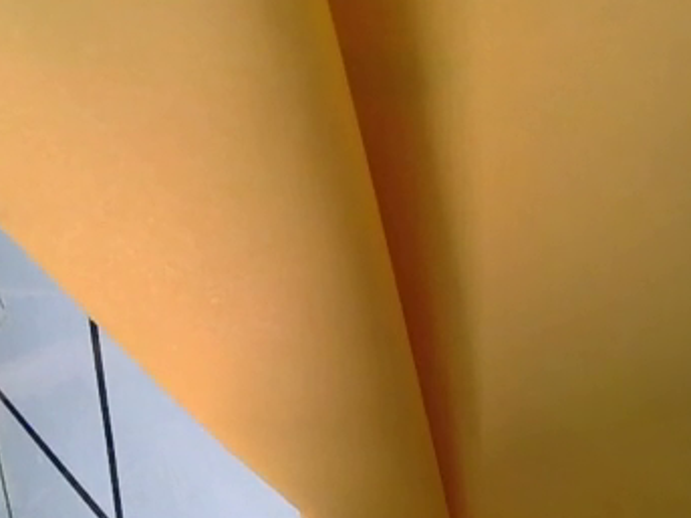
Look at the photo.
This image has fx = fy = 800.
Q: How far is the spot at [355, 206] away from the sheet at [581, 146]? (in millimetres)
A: about 22 mm
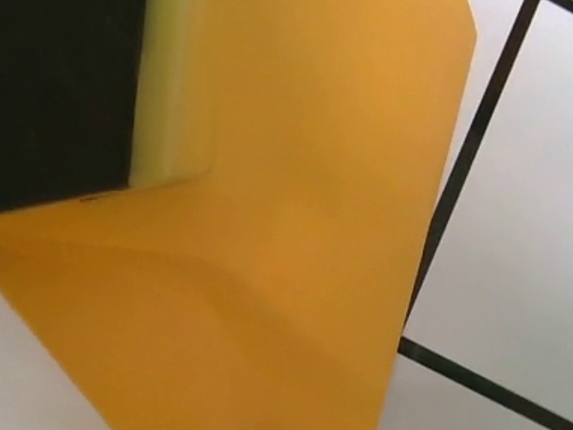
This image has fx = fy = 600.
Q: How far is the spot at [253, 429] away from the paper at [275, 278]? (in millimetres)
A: about 30 mm
